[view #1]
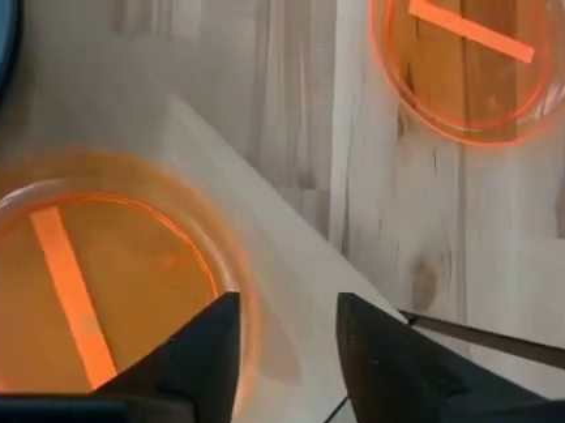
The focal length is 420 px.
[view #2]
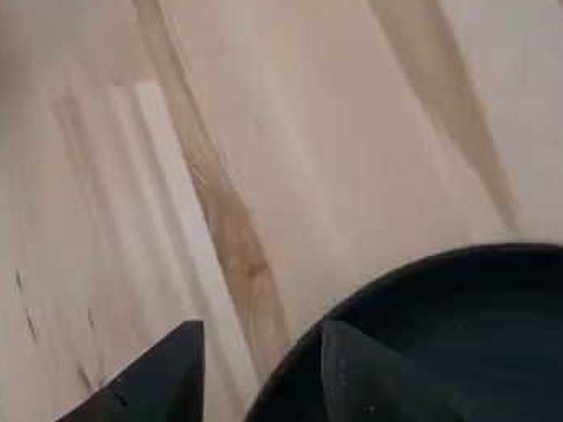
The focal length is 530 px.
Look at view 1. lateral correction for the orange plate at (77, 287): left
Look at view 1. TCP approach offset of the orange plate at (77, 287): 0.077 metres
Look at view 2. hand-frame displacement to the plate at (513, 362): right 0.085 metres, then down 0.037 metres, then forward 0.054 metres
